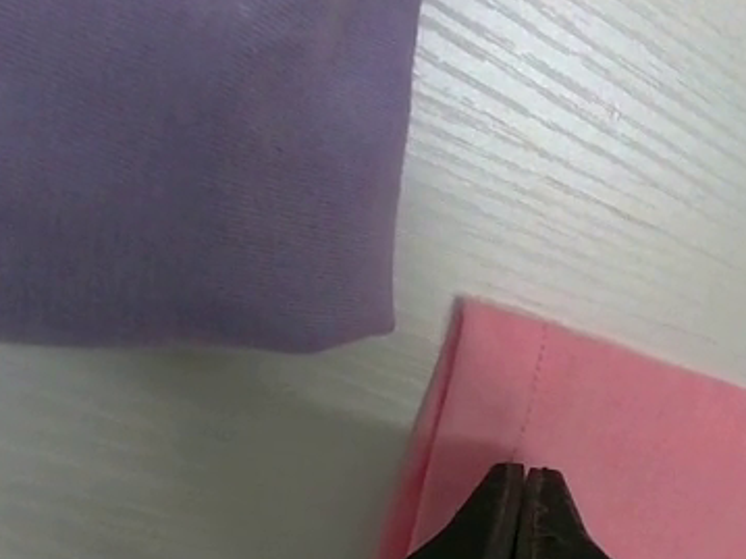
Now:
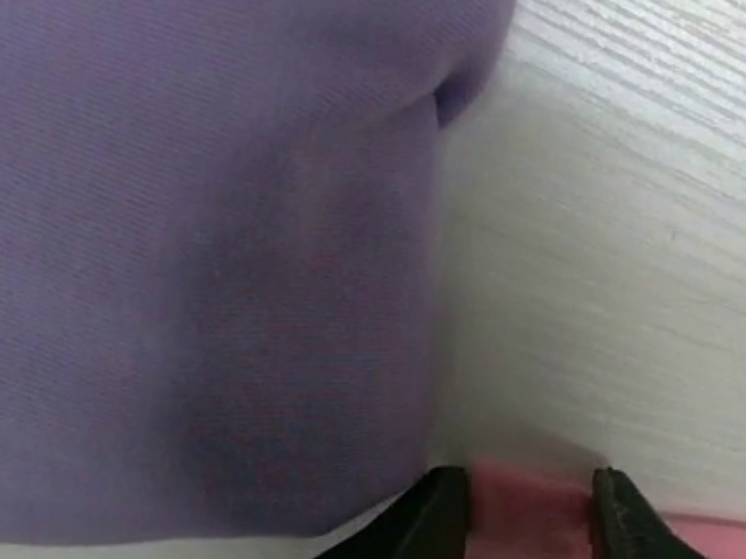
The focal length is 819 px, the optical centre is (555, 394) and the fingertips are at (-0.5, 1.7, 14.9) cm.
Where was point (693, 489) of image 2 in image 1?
[632, 346]
